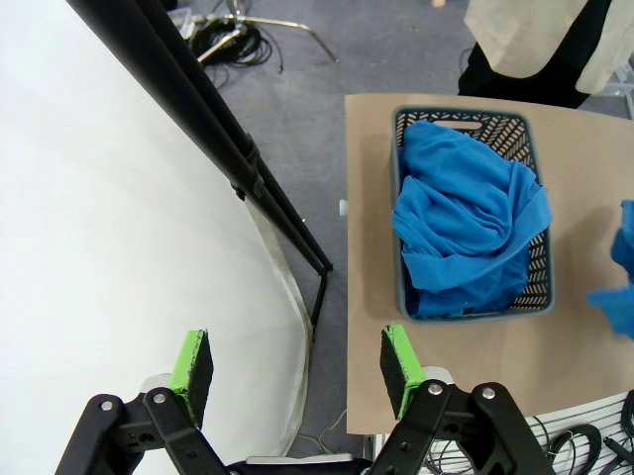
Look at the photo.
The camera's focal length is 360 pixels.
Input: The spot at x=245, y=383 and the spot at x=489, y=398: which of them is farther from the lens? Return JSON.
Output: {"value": "spot at x=245, y=383"}
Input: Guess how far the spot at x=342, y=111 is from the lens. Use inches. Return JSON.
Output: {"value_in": 61.7}
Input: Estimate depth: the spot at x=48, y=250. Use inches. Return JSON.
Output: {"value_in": 12.5}
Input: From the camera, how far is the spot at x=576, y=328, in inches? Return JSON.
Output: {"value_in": 20.2}
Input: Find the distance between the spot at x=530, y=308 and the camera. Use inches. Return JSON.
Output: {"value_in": 17.5}
